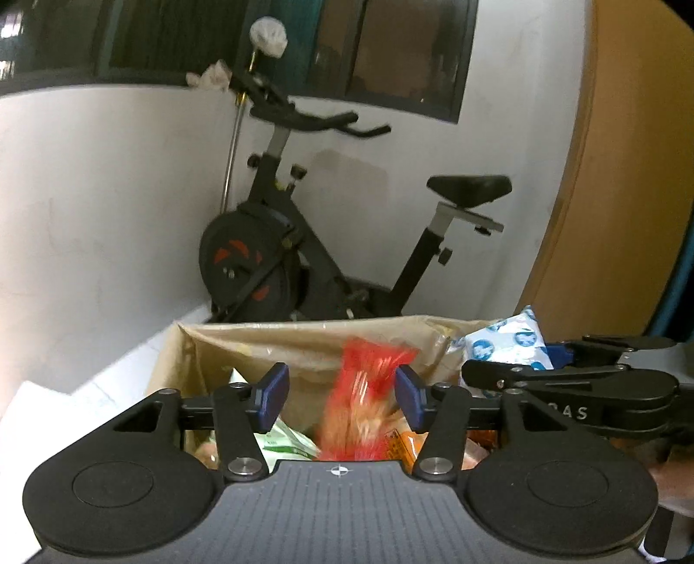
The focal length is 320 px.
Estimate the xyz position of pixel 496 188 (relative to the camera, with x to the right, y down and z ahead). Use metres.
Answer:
(0.401, -0.264, 0.732)

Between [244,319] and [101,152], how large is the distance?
0.833 meters

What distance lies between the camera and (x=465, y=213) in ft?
2.749

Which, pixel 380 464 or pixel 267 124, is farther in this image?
pixel 267 124

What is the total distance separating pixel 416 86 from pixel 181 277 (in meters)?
1.197

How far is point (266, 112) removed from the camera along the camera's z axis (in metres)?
0.752

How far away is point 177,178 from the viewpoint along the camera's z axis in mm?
1043

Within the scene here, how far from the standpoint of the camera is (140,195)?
90.9 centimetres

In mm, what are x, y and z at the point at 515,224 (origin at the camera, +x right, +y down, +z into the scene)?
(603, -228, 981)

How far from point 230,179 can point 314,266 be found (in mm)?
611

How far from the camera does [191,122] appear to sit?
1.001m

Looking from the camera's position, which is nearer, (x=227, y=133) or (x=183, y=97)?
(x=183, y=97)

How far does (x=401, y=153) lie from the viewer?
3.514 feet

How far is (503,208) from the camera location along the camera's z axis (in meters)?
0.985

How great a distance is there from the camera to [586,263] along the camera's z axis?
47.8 centimetres

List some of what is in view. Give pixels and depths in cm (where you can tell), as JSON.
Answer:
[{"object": "orange-brown wooden panel", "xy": [629, 174]}, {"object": "red packet", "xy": [365, 399]}, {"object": "black exercise bike", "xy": [304, 260], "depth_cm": 113.4}, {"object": "brown cardboard box", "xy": [304, 343], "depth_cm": 24.2}]

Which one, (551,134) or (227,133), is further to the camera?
(227,133)

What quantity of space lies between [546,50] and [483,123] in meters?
0.403
